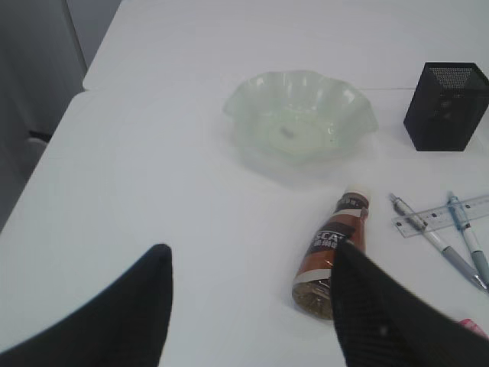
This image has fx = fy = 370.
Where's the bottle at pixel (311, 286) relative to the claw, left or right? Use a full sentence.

Relative to my fingers, the bottle is on my right.

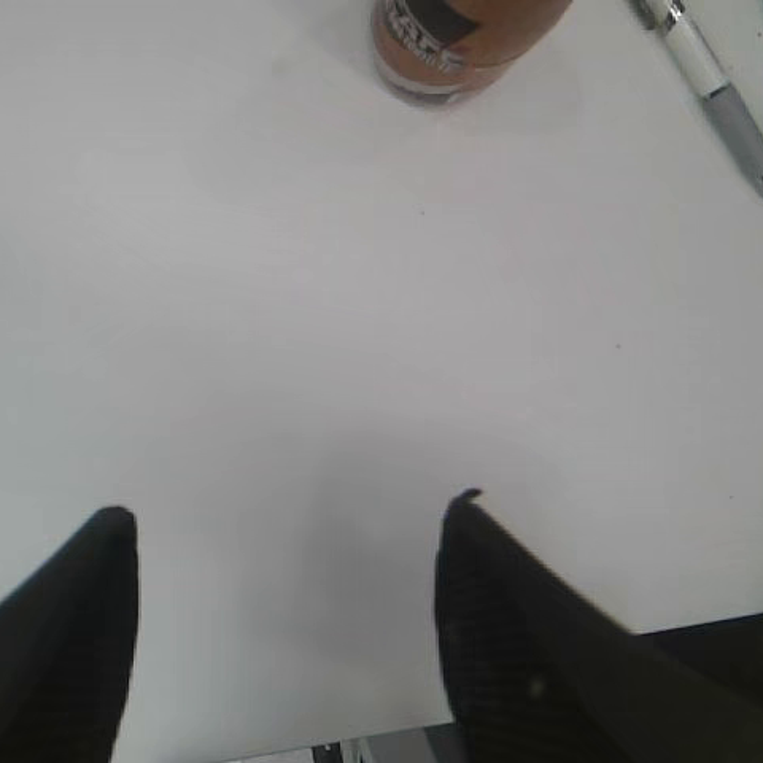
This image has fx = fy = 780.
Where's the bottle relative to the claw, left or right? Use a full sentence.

Relative to my fingers, the bottle is on my right.

